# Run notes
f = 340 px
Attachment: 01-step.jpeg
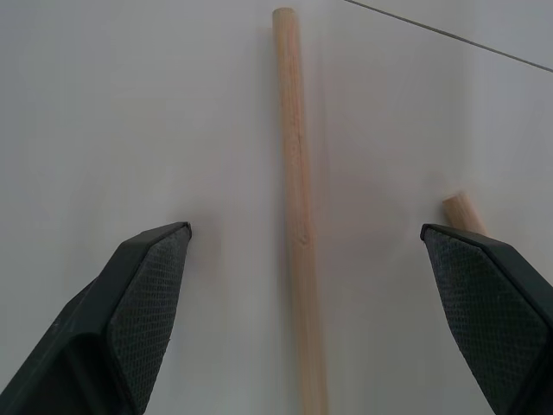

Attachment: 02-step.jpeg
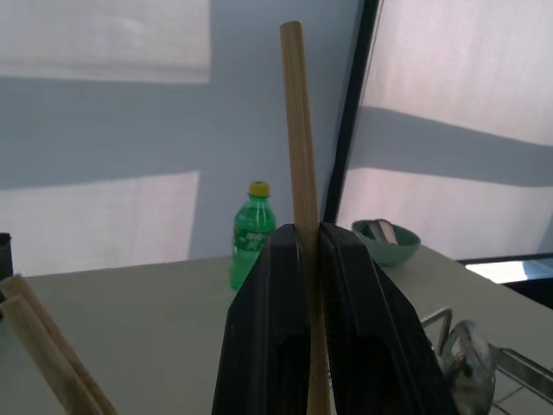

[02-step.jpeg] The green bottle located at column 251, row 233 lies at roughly 51.3 cm from the camera.
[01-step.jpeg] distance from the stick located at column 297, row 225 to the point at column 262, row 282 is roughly 2.1 cm
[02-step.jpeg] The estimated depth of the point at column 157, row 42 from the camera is 67.4 cm.
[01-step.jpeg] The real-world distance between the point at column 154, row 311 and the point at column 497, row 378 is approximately 7.1 cm.
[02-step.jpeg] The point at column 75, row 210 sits 70.4 cm from the camera.
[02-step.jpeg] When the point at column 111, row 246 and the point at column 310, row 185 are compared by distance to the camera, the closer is the point at column 310, row 185.
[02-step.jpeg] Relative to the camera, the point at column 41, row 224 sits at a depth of 68.1 cm.
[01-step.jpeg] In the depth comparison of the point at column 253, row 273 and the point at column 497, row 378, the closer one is the point at column 497, row 378.
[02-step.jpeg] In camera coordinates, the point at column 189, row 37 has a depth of 69.9 cm.
